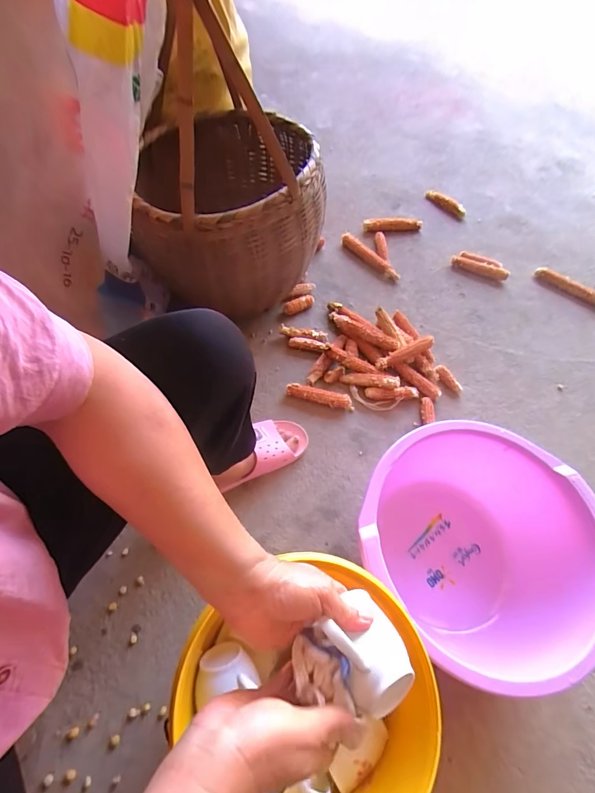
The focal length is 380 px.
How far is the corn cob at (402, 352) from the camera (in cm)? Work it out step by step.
Opposite edges: (377, 368), (434, 338)
Actual size ~ 14.7 cm
Apparent size = sqrt((434 - 377)**2 + (368 - 338)**2) = 64 px
Distance from the camera = focal length * actual size / apparent size = 380 * 14.7 / 64 = 87.3 cm
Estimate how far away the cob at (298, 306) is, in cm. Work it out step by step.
Opposite edges: (281, 311), (314, 299)
Actual size ~ 8.8 cm
Apparent size = sqrt((314 - 281)**2 + (311 - 299)**2) = 35 px
Distance from the camera = focal length * actual size / apparent size = 380 * 8.8 / 35 = 95.5 cm
